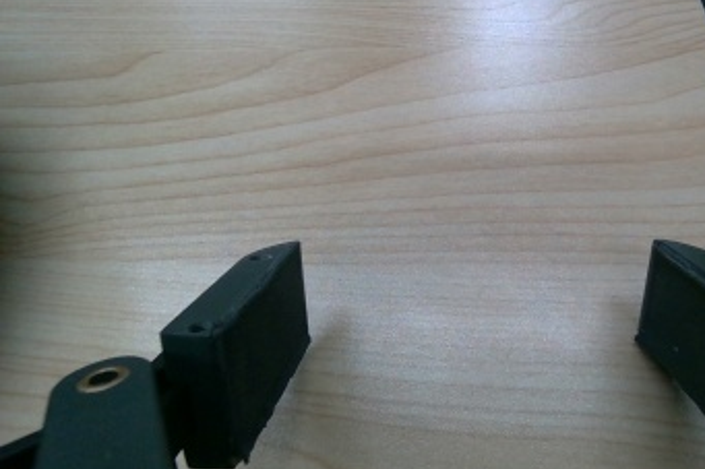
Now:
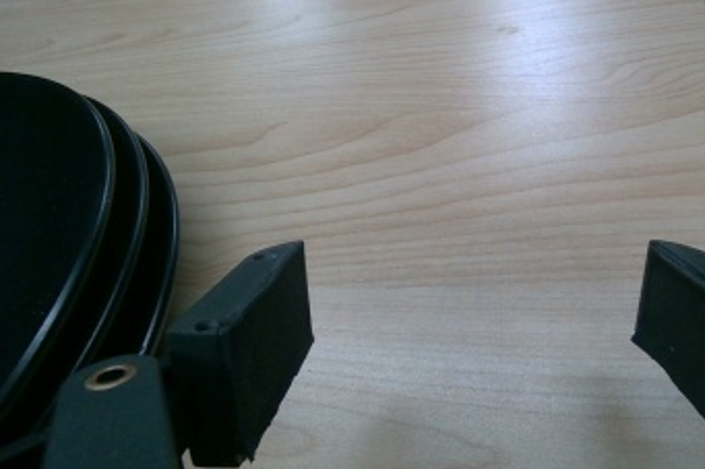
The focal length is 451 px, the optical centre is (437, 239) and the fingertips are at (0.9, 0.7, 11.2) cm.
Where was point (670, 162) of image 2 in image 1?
[613, 121]
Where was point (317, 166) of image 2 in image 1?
[192, 108]
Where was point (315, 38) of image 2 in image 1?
out of view
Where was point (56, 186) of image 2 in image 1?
out of view
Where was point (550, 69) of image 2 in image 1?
[487, 2]
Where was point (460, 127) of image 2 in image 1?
[371, 67]
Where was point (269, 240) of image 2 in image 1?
[120, 200]
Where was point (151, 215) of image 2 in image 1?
out of view
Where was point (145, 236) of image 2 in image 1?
out of view
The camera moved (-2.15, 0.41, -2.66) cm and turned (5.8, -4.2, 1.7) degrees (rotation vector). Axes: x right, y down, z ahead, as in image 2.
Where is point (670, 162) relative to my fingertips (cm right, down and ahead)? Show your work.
In image 1: (613, 121)
Lens distortion: small
With the camera's turn undone = (613, 121) rotated by (-5.8, 4.2, -1.7) degrees = (645, 160)
Parallax in x = 645 - 670 = -25 px
Pixels from centre = 645 - 437 = 208 px
Depth = (focal length * move right - pixels from centre * move ahead) / parallax = (451 * (-2.15) - 208 * (-2.66)) / (-25) = (-969.65 - (-553.28)) / (-25) = -416.37 / (-25) = 16.7 cm
Right of the camera = (x - centre x) * depth / focal length = (670 - 437) * 16.7 / 451 = 8.6 cm
Down from the camera = (y - centre y) * depth / focal length = (162 - 239) * 16.7 / 451 = -2.9 cm
From the fingertips = (right, down, depth) - fingertips = (8.6, -2.9, 16.7) - (0.9, 0.7, 11.2) = (7.7, -3.6, 5.5) cm
Between the fingers? no
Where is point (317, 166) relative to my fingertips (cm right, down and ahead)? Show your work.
In image 1: (192, 108)
Lens distortion: small
With the camera's turn undone = (192, 108) rotated by (-5.8, 4.2, -1.7) degrees = (235, 166)
Parallax in x = 235 - 317 = -82 px
Pixels from centre = 235 - 437 = -202 px
Depth = (focal length * move right - pixels from centre * move ahead) / parallax = (451 * (-2.15) - (-202) * (-2.66)) / (-82) = (-969.65 - 537.32) / (-82) = -1506.97 / (-82) = 18.4 cm
Right of the camera = (x - centre x) * depth / focal length = (317 - 437) * 18.4 / 451 = -4.9 cm
Down from the camera = (y - centre y) * depth / focal length = (166 - 239) * 18.4 / 451 = -3.0 cm
From the fingertips = (right, down, depth) - fingertips = (-4.9, -3.0, 18.4) - (0.9, 0.7, 11.2) = (-5.8, -3.7, 7.2) cm
Between the fingers? no
